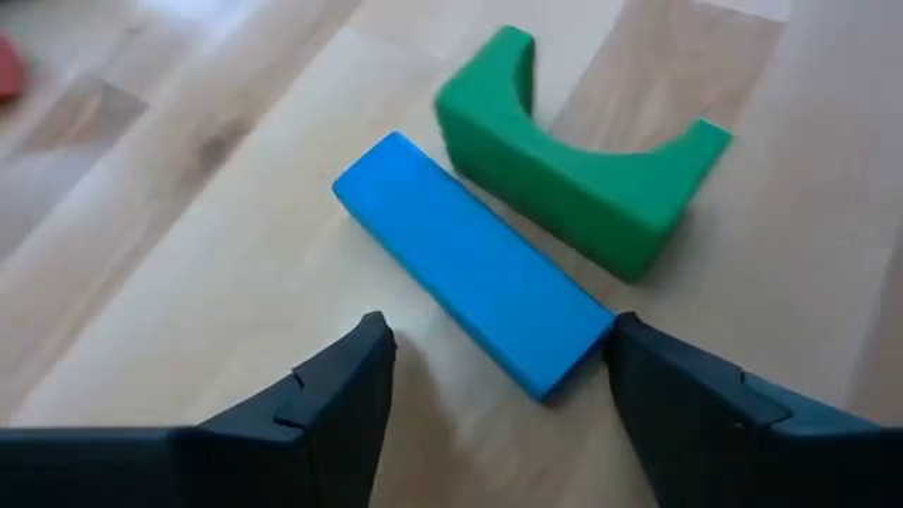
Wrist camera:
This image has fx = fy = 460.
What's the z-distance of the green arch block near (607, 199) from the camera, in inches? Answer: ~3 inches
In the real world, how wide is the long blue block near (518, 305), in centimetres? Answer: ~2 centimetres
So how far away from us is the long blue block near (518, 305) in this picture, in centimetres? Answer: ~10 centimetres
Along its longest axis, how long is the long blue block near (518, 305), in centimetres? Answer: ~7 centimetres
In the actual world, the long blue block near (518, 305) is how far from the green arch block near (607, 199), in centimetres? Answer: ~3 centimetres
